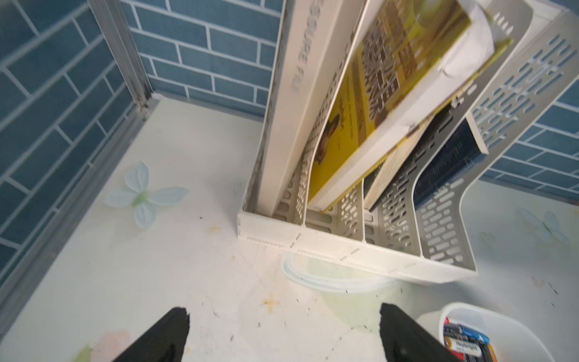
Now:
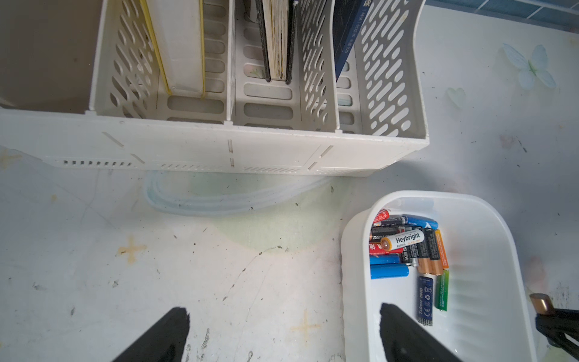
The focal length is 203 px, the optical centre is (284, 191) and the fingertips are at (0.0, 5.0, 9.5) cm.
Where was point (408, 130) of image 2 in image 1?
[461, 261]
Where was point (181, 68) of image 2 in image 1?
[325, 199]
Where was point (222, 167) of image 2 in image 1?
[332, 259]
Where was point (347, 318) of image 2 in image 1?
out of view
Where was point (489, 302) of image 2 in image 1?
out of view
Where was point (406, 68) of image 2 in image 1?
[455, 222]
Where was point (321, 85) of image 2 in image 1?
[400, 220]
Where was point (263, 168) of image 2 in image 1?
[358, 265]
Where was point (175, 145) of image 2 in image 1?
[325, 244]
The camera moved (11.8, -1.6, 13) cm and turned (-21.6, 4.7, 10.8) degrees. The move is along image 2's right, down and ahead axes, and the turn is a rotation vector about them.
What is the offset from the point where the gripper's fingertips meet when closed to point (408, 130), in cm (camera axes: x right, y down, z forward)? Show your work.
Match in image 1: (461, 261)
Lens distortion: small, but non-square pixels can throw off triangulation
Depth by eye ≈ 18.5 cm
Right of the camera ≈ 11.4 cm
Down from the camera ≈ -5.3 cm
Offset = (right, down, depth) - fingertips = (11.4, -5.3, 18.5) - (0.0, 5.0, 9.5) = (11.4, -10.3, 9.0) cm
Between the fingers? no
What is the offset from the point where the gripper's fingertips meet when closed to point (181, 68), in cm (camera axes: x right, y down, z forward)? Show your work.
Match in image 1: (325, 199)
Lens distortion: small
Corrected for the turn = (325, 199) rotated by (21.6, -4.7, -10.8) degrees = (303, 114)
Shift in x = 303 - 181 = 122 px
Pixels from centre = 303 - 284 = 19 px
Depth = (focal length * move right - pixels from centre * move ahead) / shift = (203 * 11.8 - 19 * 13) / 122 = (2395.4 - 247) / 122 = 2148.4 / 122 = 17.6 cm
Right of the camera ≈ -8.8 cm
Down from the camera ≈ -10.1 cm
Offset = (right, down, depth) - fingertips = (-8.8, -10.1, 17.6) - (0.0, 5.0, 9.5) = (-8.8, -15.1, 8.1) cm
Between the fingers? no
